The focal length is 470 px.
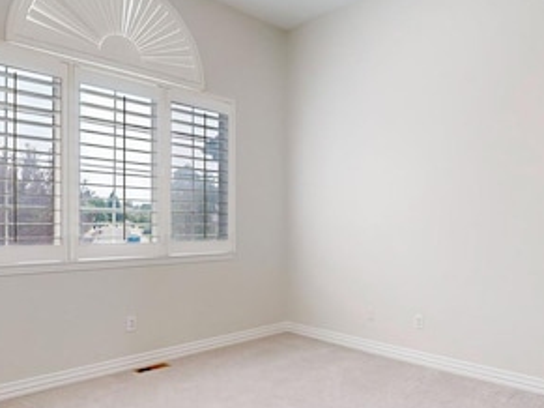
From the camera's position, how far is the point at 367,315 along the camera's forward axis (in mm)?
4095

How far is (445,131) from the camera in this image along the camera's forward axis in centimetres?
357

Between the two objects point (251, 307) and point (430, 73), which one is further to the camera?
point (251, 307)

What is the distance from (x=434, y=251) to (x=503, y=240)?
21.7 inches

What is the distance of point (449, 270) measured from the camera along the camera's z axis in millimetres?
3524

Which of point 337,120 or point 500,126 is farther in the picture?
point 337,120

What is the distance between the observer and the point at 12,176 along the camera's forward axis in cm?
316

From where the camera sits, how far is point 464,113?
11.3 feet

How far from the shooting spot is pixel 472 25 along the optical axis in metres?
3.43

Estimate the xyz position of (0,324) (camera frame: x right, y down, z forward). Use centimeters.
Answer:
(-172, 78, 313)

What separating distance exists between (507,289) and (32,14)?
12.3 feet

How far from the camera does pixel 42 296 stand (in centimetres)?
330

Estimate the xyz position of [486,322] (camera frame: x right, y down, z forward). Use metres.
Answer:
(1.57, 0.87, 3.29)

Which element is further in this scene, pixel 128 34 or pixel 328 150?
pixel 328 150

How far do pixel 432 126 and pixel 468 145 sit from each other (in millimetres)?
344

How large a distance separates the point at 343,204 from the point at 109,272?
208 cm

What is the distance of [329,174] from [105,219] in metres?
2.02

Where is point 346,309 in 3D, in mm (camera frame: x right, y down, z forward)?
(708, 982, 4275)

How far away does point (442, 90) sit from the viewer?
3603 mm

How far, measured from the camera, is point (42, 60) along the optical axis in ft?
10.9

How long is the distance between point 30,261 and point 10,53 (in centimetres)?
135
